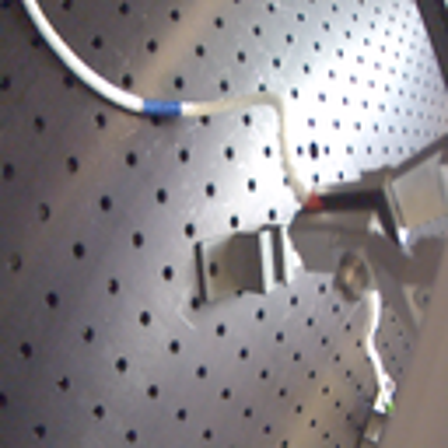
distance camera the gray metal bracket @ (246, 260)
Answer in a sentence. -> The camera is separated from the gray metal bracket @ (246, 260) by 237 millimeters.
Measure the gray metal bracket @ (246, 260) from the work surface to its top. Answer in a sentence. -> As it sits, the gray metal bracket @ (246, 260) is 29 millimeters tall.
